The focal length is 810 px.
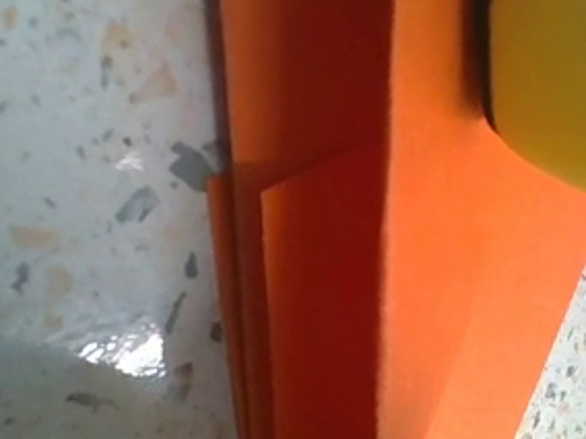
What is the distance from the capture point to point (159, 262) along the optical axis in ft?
0.217

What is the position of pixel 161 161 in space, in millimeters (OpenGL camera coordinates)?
(-10, 4, -65)

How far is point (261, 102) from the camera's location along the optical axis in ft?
0.219

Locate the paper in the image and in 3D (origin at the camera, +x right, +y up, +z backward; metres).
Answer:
[322,271], at (0.003, -0.005, -0.073)

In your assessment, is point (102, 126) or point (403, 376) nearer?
point (102, 126)

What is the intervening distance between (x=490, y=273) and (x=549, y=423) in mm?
44

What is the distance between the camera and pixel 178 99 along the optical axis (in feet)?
0.214

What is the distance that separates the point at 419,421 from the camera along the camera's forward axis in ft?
0.286

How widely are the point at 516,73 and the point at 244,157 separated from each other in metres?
0.023

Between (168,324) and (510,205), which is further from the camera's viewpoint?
(510,205)

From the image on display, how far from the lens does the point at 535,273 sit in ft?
0.336

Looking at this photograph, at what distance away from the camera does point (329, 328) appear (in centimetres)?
7.5

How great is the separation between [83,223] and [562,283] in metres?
0.073

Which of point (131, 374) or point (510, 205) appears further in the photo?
point (510, 205)

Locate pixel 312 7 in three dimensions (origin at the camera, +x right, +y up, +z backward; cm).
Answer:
(0.2, 1.7, -6.5)

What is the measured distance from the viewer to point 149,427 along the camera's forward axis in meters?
0.068

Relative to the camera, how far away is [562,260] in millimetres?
108

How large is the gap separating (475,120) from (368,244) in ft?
0.054
